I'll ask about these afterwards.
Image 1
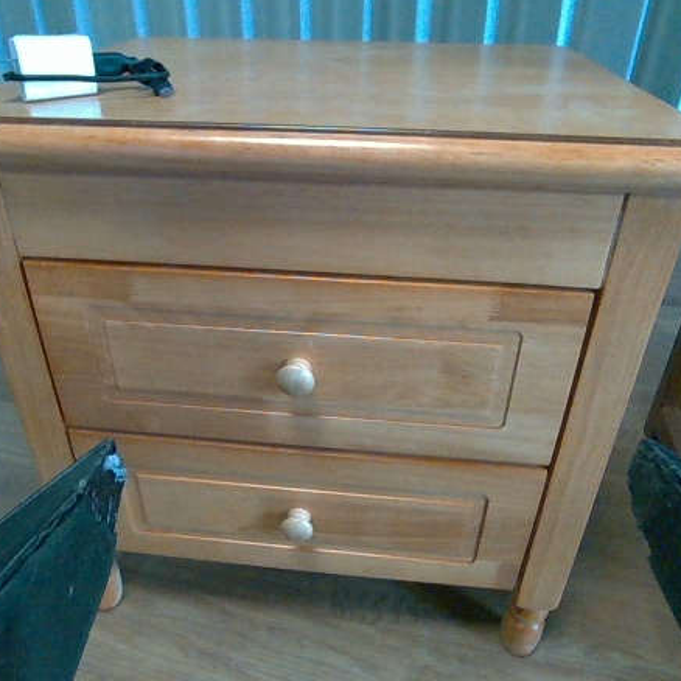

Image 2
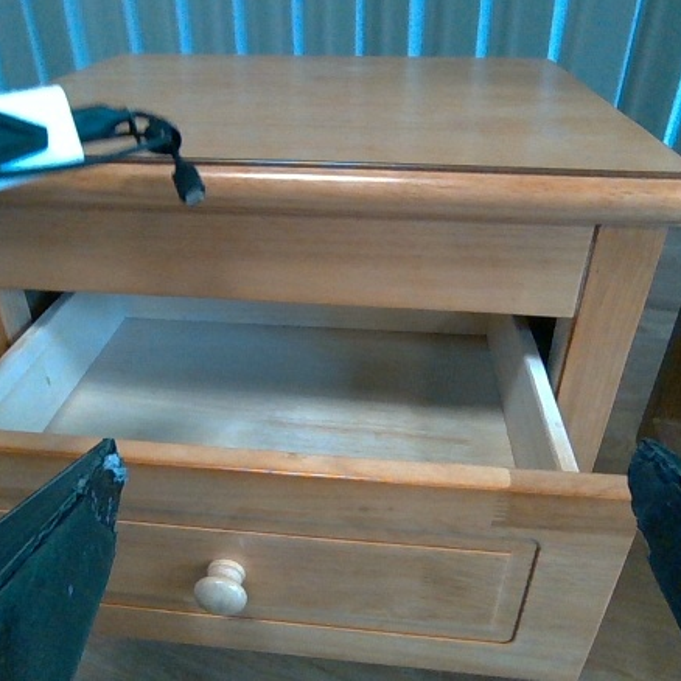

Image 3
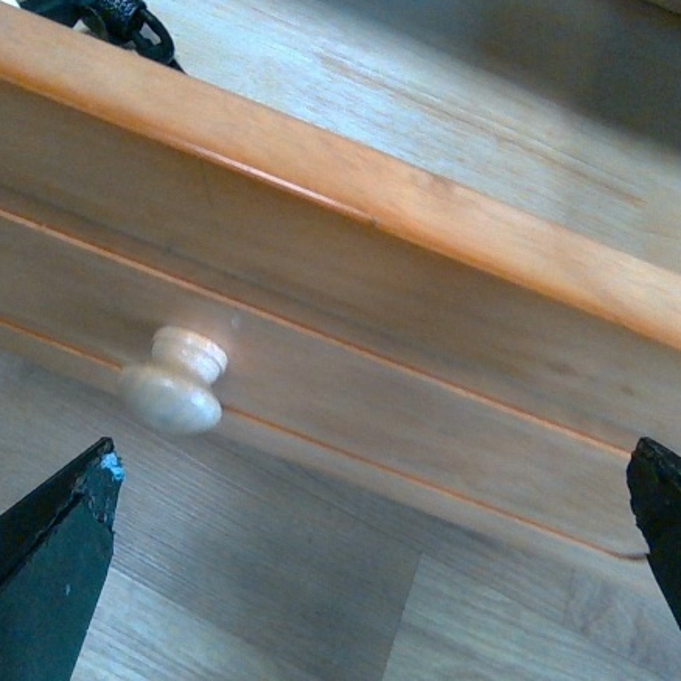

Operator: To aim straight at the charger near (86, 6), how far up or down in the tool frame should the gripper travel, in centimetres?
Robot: up 5.6 centimeters
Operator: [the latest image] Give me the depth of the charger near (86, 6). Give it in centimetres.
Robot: around 21.3 centimeters
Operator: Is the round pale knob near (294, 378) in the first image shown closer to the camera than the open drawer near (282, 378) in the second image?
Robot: yes
